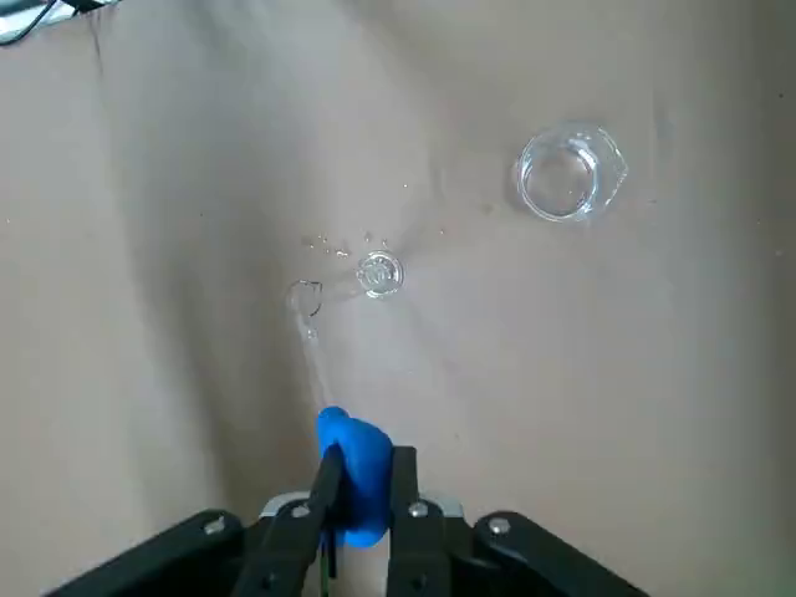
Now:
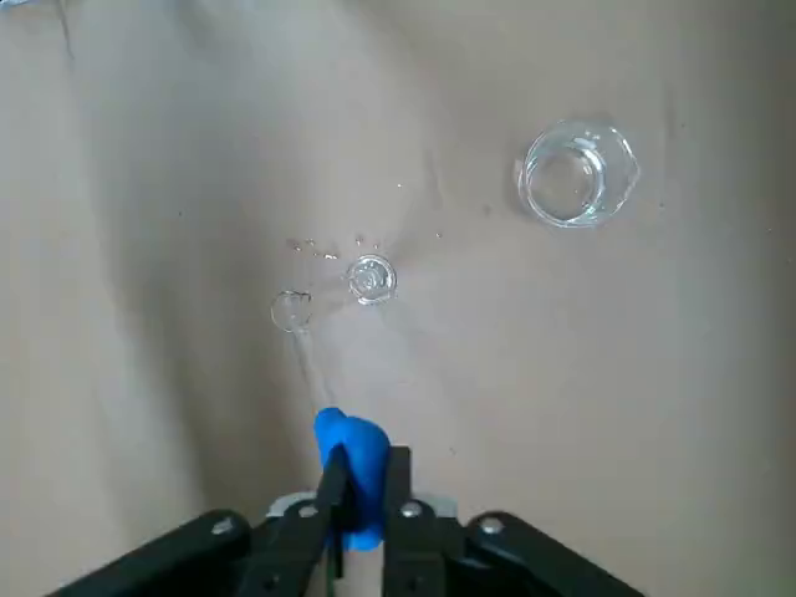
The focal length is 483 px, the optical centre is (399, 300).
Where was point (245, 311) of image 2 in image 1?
[262, 305]
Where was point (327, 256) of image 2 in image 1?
[339, 253]
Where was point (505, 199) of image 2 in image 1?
[504, 197]
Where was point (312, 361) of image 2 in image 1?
[325, 351]
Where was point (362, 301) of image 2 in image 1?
[371, 294]
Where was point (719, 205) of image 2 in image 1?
[707, 201]
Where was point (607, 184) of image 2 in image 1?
[600, 182]
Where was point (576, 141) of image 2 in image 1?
[570, 142]
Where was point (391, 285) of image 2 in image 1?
[398, 279]
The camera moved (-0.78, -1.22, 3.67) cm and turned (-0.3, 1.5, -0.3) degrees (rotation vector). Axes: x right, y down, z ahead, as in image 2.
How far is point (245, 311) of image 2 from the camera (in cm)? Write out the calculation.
Match in image 1: (262, 305)
Lens distortion: small
With the camera's turn undone = (262, 305) rotated by (0.3, -1.5, 0.3) degrees = (248, 302)
Disparity in y = 302 - 311 = -9 px, too small to triangulate
Estimated depth: about 61.4 cm
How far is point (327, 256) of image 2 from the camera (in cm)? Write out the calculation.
Match in image 1: (339, 253)
Lens distortion: small
With the camera's turn undone = (339, 253) rotated by (0.3, -1.5, 0.3) degrees = (326, 250)
Disparity in y = 250 - 256 = -6 px, too small to triangulate
Estimated depth: about 58.4 cm
